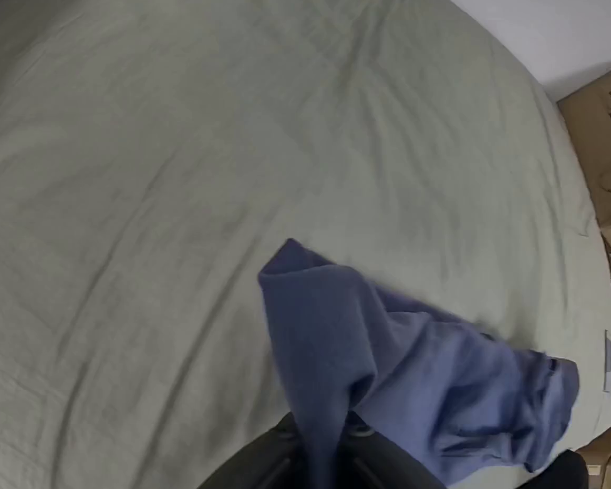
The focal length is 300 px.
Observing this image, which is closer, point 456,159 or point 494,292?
point 494,292

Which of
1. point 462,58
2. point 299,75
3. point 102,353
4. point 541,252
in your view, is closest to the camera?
point 102,353

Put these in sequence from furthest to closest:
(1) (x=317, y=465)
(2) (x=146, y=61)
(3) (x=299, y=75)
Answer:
(3) (x=299, y=75) → (2) (x=146, y=61) → (1) (x=317, y=465)

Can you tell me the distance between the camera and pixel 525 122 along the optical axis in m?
0.50

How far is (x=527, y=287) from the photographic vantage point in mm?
315

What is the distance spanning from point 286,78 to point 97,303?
0.23 meters

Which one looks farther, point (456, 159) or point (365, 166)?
point (456, 159)

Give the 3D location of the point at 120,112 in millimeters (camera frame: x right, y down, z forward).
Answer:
(-136, -102, 184)

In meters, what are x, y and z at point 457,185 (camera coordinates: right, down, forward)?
(0.167, -0.070, 0.302)

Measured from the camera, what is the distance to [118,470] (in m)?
0.12

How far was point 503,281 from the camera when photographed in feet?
0.96

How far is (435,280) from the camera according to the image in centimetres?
24.6

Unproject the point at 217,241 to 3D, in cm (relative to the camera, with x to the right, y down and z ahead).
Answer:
(-5.5, -0.3, 18.4)

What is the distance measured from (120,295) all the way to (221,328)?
0.212 ft

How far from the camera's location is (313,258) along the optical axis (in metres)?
0.20

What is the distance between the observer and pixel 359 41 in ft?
1.05

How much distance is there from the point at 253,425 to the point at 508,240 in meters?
0.35

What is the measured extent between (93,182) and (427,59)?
45.7cm

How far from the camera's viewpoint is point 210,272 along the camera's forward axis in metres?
0.18

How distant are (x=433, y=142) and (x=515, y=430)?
1.066 ft

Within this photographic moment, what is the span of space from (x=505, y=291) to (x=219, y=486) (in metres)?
0.34

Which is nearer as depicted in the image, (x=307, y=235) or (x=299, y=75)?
(x=307, y=235)

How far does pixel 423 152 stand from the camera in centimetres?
29.3
